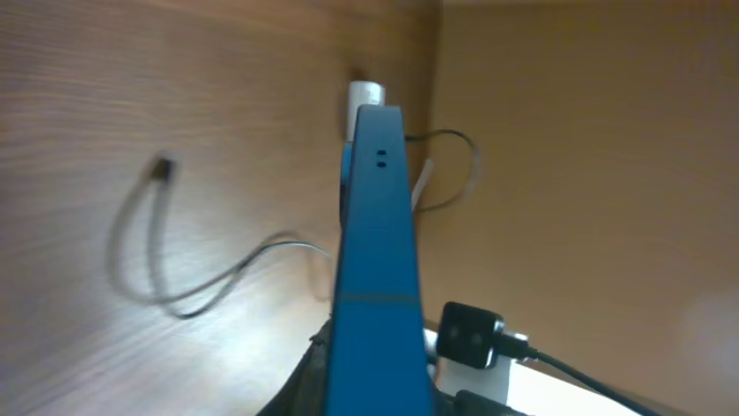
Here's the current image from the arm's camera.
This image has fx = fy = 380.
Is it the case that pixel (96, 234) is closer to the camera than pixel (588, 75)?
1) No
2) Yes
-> 2
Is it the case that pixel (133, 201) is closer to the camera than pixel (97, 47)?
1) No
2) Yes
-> 1
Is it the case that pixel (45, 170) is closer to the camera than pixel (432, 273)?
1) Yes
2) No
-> 1
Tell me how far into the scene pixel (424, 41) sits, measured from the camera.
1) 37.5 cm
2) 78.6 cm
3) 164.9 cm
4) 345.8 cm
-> 2
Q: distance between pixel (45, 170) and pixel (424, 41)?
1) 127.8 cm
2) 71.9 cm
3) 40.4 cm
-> 2
